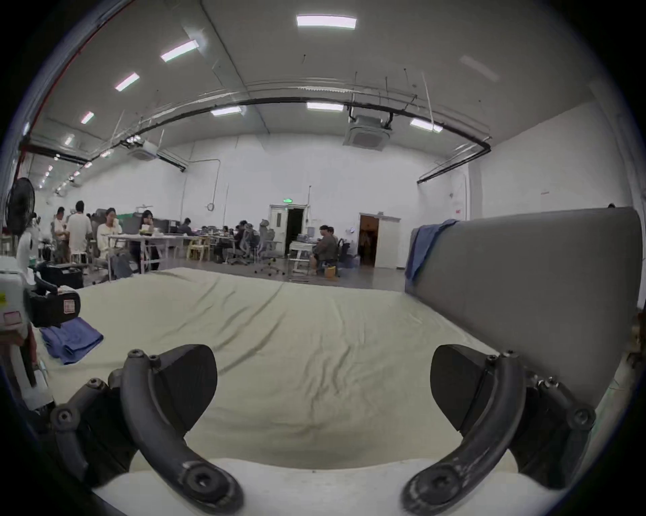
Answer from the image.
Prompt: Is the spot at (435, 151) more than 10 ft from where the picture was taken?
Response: yes

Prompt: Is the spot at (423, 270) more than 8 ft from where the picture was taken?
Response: no

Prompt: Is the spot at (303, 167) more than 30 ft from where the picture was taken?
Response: no

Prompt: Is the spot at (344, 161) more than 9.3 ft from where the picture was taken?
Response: yes

